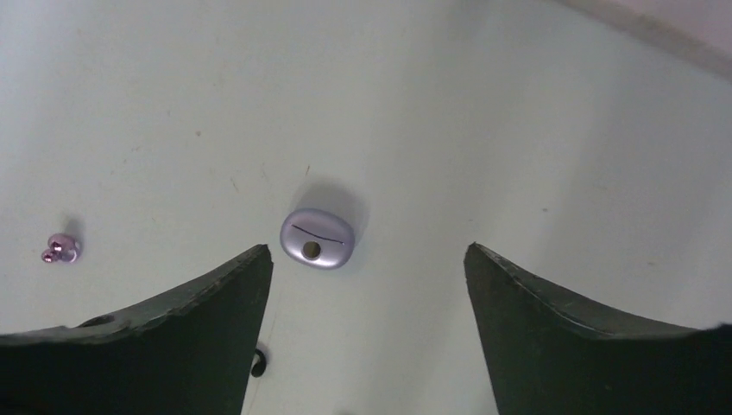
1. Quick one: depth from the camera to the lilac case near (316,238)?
~32.1 cm
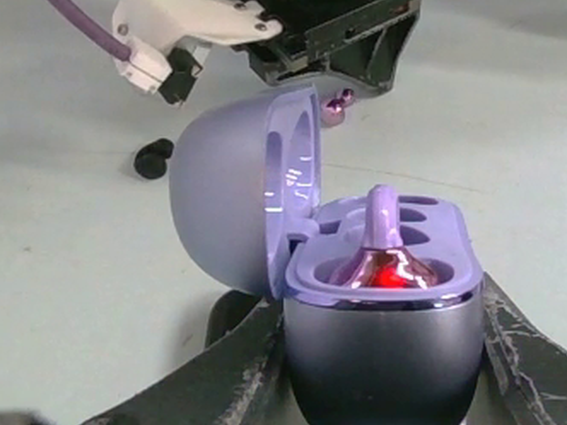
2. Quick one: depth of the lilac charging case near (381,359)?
~9.1 cm
